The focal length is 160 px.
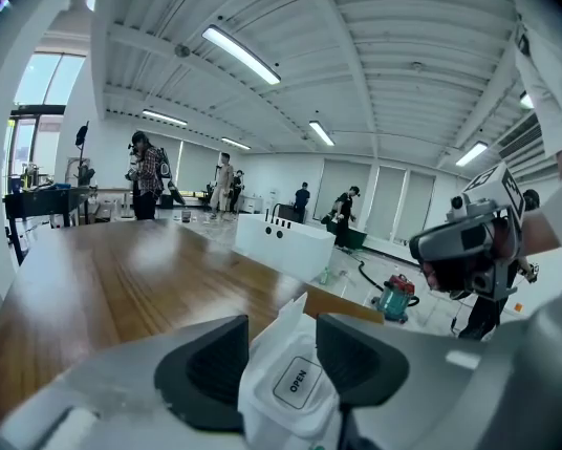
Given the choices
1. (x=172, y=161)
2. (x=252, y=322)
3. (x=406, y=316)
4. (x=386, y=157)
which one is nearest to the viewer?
(x=252, y=322)

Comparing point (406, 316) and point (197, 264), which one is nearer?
point (197, 264)

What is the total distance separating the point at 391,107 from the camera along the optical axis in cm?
210.9

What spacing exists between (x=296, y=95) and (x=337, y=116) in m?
1.017

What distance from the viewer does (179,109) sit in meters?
3.076

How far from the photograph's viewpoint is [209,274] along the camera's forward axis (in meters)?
0.343

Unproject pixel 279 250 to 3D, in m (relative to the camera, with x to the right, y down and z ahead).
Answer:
(-0.022, 0.363, 2.251)

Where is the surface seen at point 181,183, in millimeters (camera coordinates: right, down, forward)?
(-3594, -1580, 5160)

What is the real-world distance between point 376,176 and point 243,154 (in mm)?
4828

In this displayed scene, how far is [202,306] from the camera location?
23.9cm

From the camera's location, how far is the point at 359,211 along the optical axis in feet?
14.867

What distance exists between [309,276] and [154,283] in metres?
1.982

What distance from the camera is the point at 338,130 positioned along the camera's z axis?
11.448 ft

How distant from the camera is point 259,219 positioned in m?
2.403

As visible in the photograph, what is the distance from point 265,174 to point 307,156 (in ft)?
5.383

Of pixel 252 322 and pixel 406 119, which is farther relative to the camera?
pixel 406 119

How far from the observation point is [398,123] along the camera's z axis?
8.087 feet
